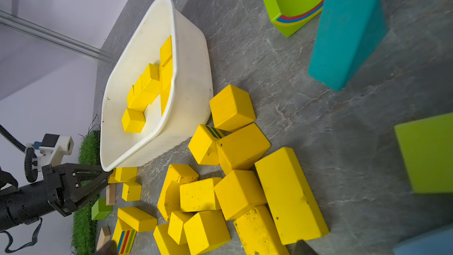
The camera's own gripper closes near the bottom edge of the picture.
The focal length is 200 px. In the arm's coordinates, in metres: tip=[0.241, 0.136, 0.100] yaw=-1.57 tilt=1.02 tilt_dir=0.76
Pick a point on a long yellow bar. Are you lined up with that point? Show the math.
Long yellow bar: pixel (265, 253)
Going straight down, the gripper lands at: (283, 231)
Error right in the picture: about -0.016 m
Error up in the picture: about -0.018 m
Picture right, in the arm's axes = (cos(yaw), sin(yaw)) = (cos(-1.57), sin(-1.57)) = (0.001, -1.000)
Picture up, in the arm's axes = (-sin(yaw), cos(yaw)) = (1.000, 0.001)
Move = error right * picture right + error up * picture up = -0.016 * (0.001, -1.000) + (-0.018) * (1.000, 0.001) = (-0.018, 0.016) m
Goal = tip + move = (0.241, 0.136) + (-0.018, 0.016) = (0.223, 0.152) m
Distance to move = sqrt((-0.018)^2 + 0.016^2) = 0.024 m
Lined up (within 0.02 m)? 0.024 >= 0.02, so no
